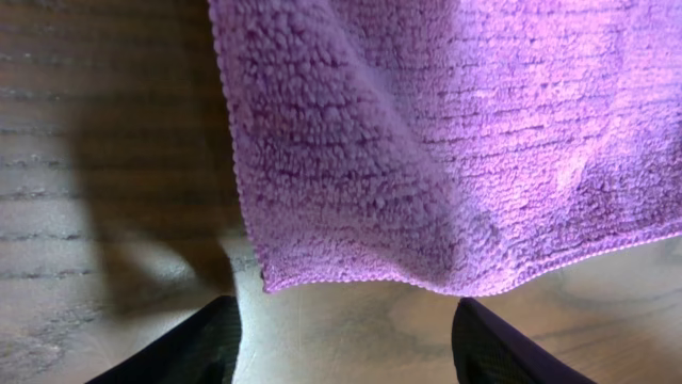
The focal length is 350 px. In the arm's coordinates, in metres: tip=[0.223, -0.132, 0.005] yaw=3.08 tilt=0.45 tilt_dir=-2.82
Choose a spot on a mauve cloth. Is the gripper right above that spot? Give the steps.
Mauve cloth: at (455, 128)
Where the gripper would land: (317, 281)
Error right in the picture ≈ 0.043 m
Error up in the picture ≈ 0.048 m
Picture right, in the arm's axes = (cos(yaw), sin(yaw)) = (cos(3.08), sin(3.08)) = (-0.998, 0.062)
Picture up, in the arm's axes = (-sin(yaw), cos(yaw)) = (-0.062, -0.998)
Move = error right × picture right + error up × picture up = 0.043 × (-0.998, 0.062) + 0.048 × (-0.062, -0.998) = (-0.046, -0.045) m
New position = tip + move = (0.223, -0.132) + (-0.046, -0.045) = (0.177, -0.177) m
Length of the move = √((-0.046)² + (-0.045)²) = 0.064 m
Lined up (within 0.02 m)? 0.064 ≥ 0.02, so no
